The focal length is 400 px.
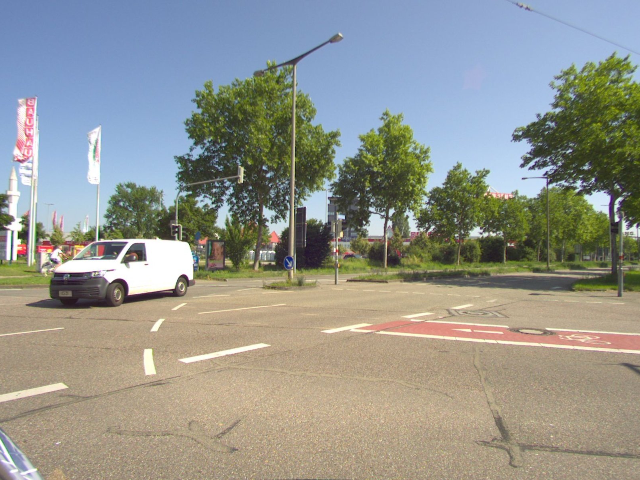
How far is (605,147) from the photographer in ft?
65.5

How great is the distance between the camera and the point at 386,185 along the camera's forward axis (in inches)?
1517

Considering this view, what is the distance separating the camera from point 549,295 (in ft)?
61.8

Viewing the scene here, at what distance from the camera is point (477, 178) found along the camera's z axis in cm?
4695

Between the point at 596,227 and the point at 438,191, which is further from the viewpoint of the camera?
the point at 596,227

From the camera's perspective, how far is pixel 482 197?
152ft

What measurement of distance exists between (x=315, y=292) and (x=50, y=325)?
10.4m

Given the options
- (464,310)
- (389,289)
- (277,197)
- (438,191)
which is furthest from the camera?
(438,191)

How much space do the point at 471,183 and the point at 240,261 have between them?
28980 millimetres

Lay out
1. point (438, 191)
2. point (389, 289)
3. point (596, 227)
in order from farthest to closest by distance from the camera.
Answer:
point (596, 227), point (438, 191), point (389, 289)

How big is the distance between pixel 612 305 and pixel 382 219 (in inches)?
1036

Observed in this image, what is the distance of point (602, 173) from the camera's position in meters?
20.6

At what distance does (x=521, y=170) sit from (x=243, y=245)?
22.4 metres

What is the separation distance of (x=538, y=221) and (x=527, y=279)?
134 feet

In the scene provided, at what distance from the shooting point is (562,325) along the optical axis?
33.0 feet

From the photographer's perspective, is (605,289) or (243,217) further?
(243,217)

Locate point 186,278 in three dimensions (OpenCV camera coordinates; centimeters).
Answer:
(-476, 133, 1412)

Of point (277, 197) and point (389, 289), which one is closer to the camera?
point (389, 289)

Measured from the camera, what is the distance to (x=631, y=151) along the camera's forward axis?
1848 centimetres

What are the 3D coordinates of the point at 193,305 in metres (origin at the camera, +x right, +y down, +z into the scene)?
(-4.15, 2.08, 12.97)

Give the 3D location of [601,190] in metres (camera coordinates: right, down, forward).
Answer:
(14.04, -2.39, 20.16)

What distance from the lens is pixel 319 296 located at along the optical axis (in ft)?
52.7

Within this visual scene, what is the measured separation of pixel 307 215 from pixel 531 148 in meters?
16.0
